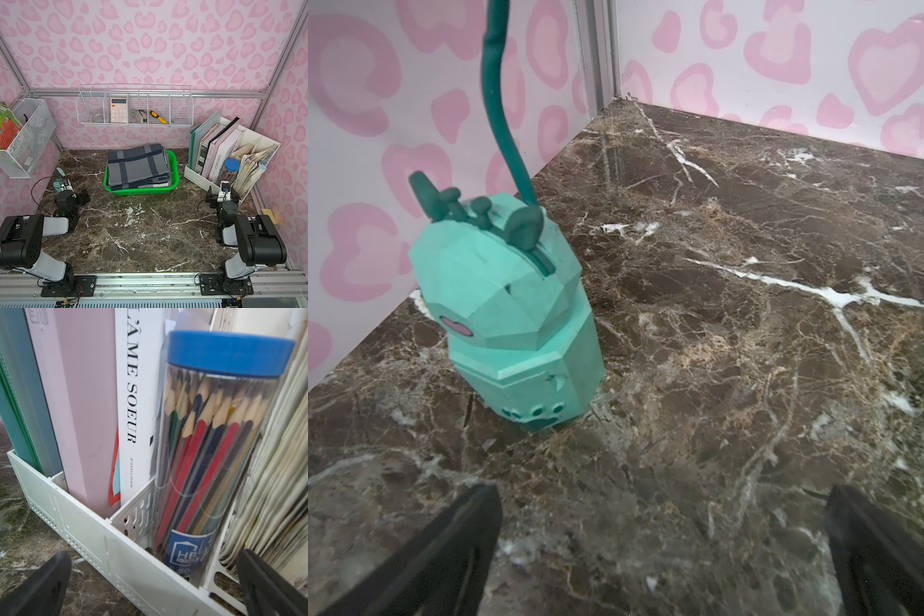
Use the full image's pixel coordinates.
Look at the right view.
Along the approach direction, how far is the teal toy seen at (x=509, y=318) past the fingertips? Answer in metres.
0.038 metres from the fingertips.
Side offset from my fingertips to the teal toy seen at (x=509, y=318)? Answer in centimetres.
5.1 centimetres left or so.
